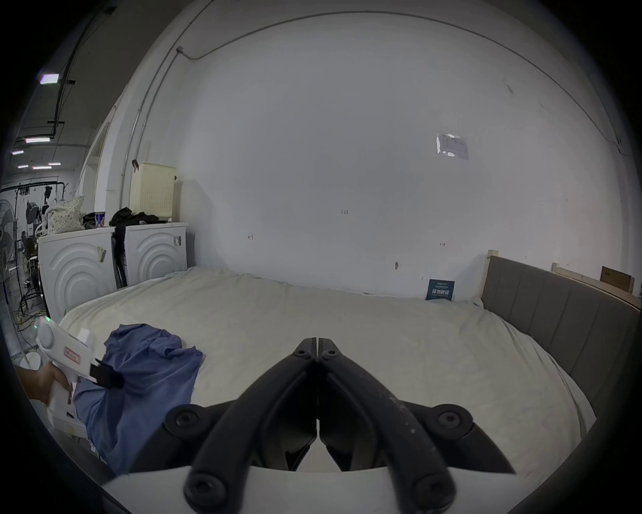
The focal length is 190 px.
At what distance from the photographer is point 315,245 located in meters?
1.168

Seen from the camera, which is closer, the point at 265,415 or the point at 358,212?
the point at 265,415

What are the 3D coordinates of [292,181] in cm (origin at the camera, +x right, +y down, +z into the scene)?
(-18.5, -49.0, 114.5)

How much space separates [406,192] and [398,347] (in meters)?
0.843

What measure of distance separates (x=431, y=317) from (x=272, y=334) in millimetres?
682

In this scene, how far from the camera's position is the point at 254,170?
1.196 m

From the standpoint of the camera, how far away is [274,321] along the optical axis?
66.7cm

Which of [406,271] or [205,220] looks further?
[205,220]

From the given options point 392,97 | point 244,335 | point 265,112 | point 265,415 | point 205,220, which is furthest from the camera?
point 205,220

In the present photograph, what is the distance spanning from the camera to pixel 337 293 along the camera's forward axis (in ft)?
3.373

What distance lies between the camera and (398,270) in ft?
3.501

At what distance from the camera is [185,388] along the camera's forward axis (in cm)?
29.0

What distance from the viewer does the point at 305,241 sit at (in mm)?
1180

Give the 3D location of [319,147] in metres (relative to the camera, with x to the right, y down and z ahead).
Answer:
(-0.009, -0.695, 1.069)

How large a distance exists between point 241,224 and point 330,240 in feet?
2.153

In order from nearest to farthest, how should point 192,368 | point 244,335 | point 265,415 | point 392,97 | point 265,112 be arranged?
point 265,415 → point 192,368 → point 244,335 → point 392,97 → point 265,112

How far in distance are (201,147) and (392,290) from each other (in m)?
1.928

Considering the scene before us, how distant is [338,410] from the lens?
0.065m

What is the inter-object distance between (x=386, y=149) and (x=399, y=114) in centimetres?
28.3

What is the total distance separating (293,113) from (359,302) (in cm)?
129.3

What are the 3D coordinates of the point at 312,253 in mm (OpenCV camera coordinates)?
(-55, -28, 1179)

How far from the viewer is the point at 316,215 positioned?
44.90 inches

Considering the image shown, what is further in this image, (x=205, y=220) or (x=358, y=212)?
(x=205, y=220)
